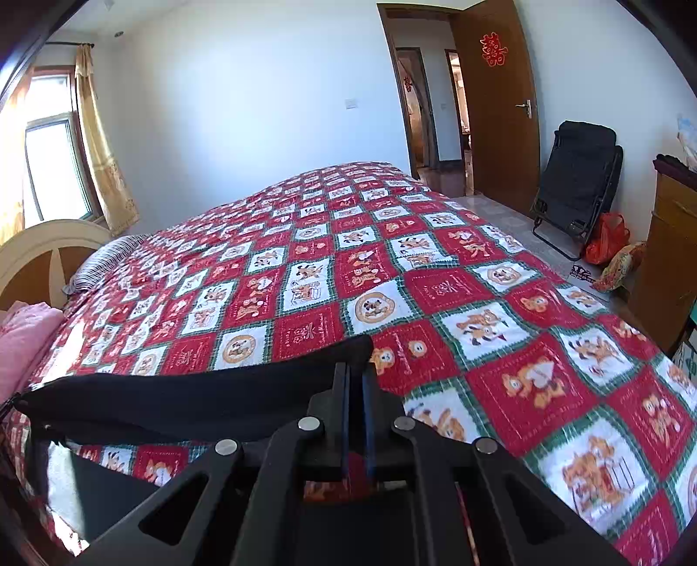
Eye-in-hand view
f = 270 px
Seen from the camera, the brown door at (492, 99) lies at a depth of 161 cm.
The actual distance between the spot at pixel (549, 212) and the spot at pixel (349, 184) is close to 150 cm.
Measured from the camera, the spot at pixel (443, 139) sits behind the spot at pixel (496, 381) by 321 cm.
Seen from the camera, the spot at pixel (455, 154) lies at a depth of 355 cm.
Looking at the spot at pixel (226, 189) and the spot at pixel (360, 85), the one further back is the spot at pixel (226, 189).
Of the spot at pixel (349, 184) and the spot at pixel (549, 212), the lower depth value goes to the spot at pixel (349, 184).
